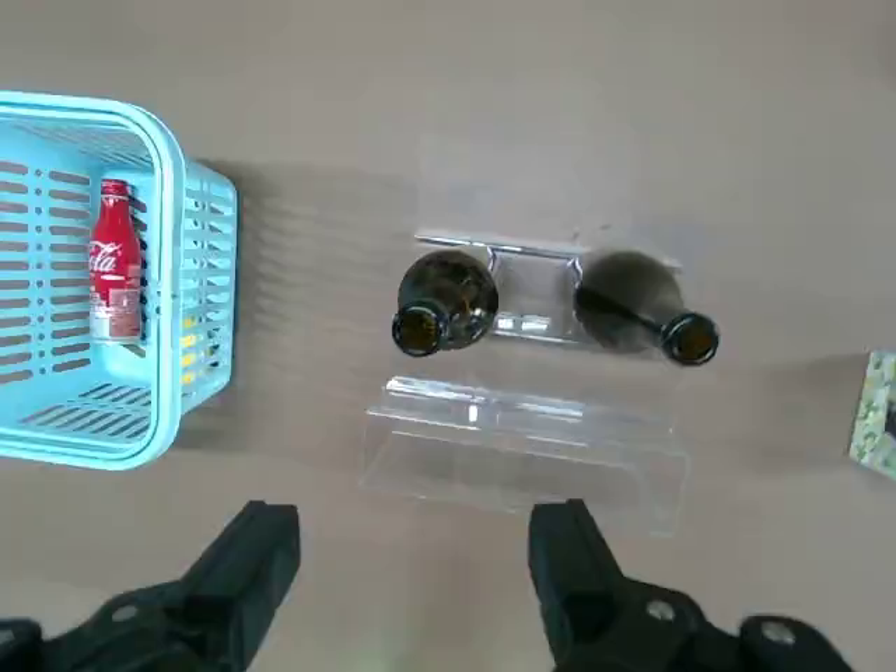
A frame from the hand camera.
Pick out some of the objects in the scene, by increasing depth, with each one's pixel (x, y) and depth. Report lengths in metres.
dark glass bottle: [448, 300]; 0.329 m
light blue plastic basket: [66, 398]; 0.597 m
red coca-cola bottle: [115, 254]; 0.599 m
clear acrylic stand: [520, 417]; 0.624 m

